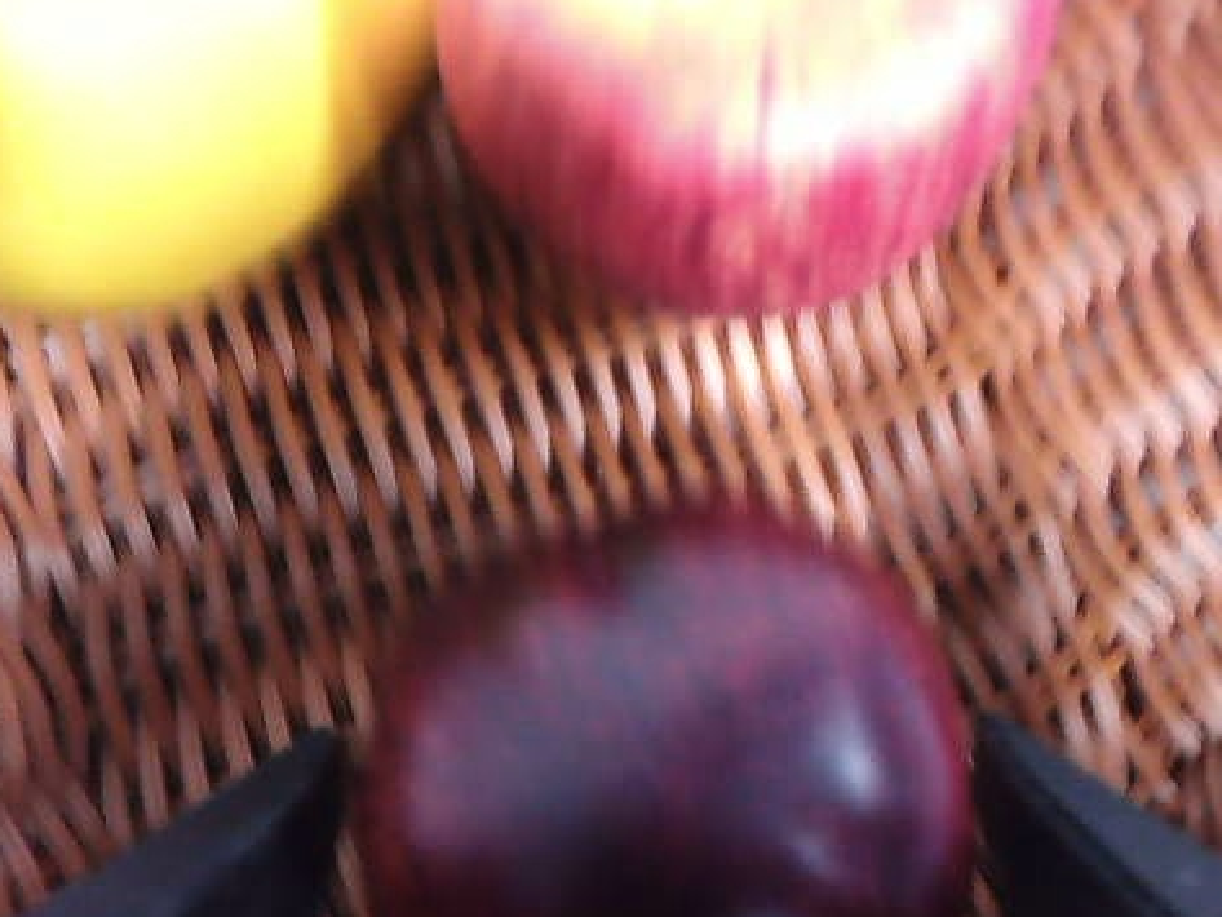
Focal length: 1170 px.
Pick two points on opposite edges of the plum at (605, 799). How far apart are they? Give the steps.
Actual span ≈ 5.4 cm
Edges: (357, 799), (972, 799)
Span in the image = 972 - 357 = 615 px
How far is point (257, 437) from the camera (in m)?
0.161
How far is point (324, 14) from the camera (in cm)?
12.7
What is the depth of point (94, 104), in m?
0.106
